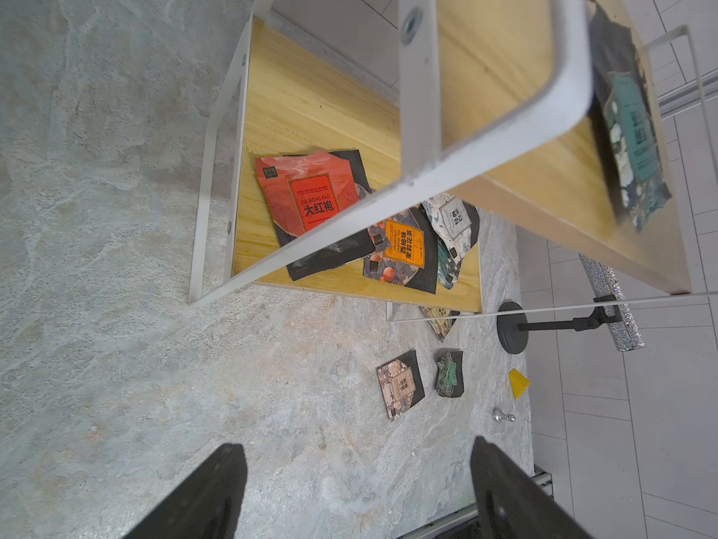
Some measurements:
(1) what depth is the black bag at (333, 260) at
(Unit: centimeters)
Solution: 23.9 cm
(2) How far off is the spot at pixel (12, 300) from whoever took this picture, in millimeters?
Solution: 248 mm
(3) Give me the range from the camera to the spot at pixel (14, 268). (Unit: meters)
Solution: 0.252 m
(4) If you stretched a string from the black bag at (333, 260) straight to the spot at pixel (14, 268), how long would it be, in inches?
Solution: 10.5 in
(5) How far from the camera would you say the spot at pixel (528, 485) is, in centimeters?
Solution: 6.9 cm
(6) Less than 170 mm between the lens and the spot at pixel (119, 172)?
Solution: no
